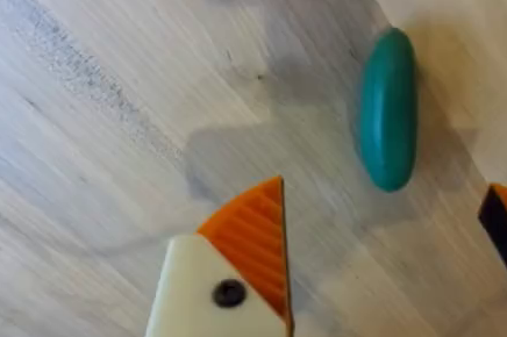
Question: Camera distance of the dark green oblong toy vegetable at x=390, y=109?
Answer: About 22.9 cm from the camera.

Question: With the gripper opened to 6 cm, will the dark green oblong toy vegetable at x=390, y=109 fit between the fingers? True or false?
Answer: True.

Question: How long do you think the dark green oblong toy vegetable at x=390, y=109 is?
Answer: I'd guess 9.0 cm.

